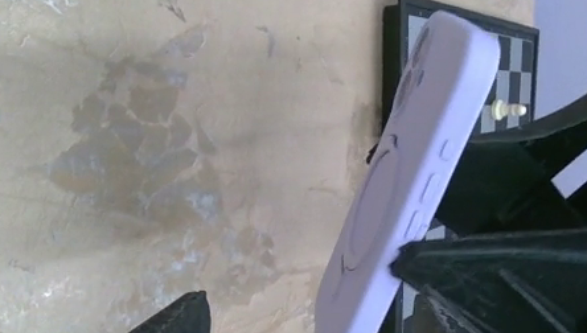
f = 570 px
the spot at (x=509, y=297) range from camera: 0.19 m.
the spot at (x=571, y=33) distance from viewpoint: 0.69 m.
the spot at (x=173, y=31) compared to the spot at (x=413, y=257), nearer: The spot at (x=413, y=257).
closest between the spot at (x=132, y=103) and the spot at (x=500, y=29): The spot at (x=132, y=103).
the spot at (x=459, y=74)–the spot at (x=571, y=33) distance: 0.62 m.
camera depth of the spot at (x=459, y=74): 0.17 m.
